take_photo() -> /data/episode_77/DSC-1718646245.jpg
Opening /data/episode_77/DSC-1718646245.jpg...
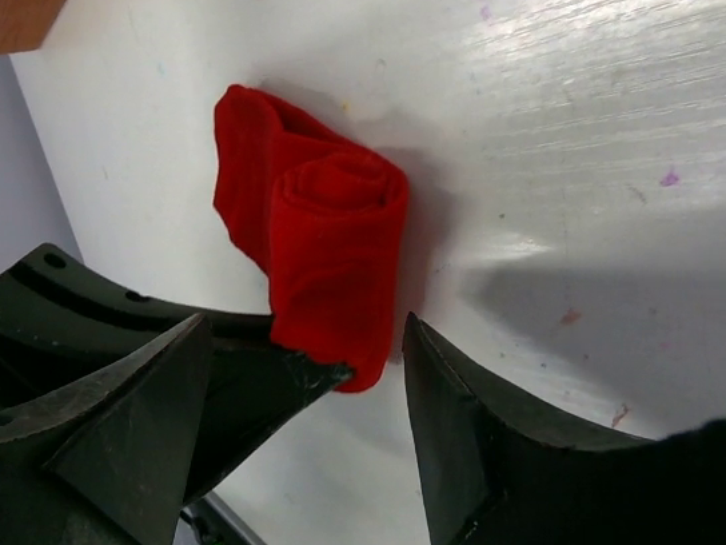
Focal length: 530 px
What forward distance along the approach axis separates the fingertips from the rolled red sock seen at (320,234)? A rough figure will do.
The axial distance from the jaws to the rolled red sock seen at (320,234) is 2 cm.
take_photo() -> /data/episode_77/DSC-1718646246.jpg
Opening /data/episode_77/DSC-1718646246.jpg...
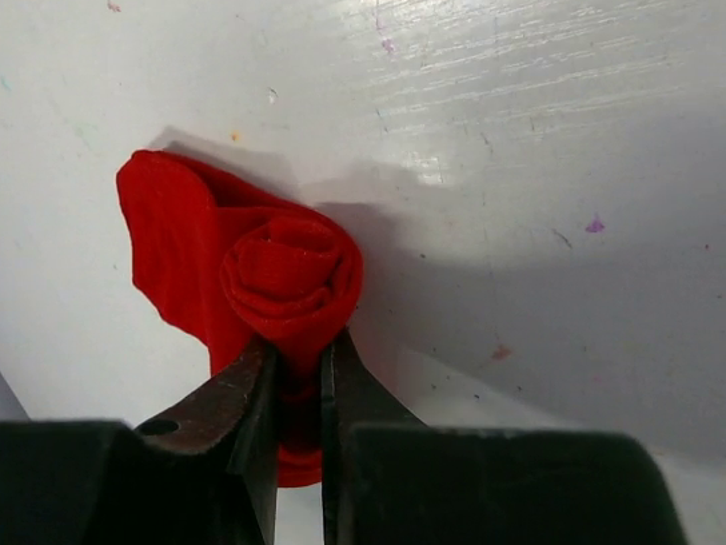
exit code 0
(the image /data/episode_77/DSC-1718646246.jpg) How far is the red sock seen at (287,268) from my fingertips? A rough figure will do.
From the end effector fingertips to the red sock seen at (287,268) it is 3 cm.
